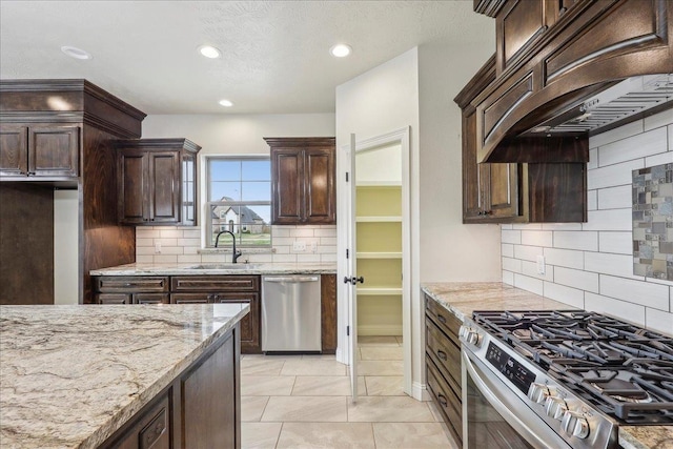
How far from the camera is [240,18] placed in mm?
2383

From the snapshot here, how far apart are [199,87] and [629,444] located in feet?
13.0

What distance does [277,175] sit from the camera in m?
3.82

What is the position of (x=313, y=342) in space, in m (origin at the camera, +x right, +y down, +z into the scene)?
(-0.24, 1.25, 3.56)

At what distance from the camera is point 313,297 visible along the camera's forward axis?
11.7 ft

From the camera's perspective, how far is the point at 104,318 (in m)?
1.63

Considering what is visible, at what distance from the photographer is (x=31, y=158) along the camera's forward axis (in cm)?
333

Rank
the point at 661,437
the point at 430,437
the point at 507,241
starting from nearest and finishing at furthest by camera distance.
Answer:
1. the point at 661,437
2. the point at 430,437
3. the point at 507,241

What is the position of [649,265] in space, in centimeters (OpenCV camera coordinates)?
(131, 17, 141)

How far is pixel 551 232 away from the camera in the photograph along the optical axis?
2109mm

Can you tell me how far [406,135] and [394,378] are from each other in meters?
2.13

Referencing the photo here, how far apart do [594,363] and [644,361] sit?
0.14 metres

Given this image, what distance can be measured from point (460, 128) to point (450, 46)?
0.67 metres

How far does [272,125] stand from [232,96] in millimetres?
687

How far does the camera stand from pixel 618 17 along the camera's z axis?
0.89 meters

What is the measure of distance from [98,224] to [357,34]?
10.6ft

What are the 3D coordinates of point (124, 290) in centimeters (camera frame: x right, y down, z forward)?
(-221, 69, 351)

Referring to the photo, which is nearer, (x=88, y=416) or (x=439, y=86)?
(x=88, y=416)

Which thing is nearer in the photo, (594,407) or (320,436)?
(594,407)

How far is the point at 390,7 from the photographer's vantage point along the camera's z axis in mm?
2273

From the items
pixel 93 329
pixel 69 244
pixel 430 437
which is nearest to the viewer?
pixel 93 329

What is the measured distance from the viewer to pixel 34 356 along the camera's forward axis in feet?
3.70

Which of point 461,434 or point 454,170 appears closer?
point 461,434
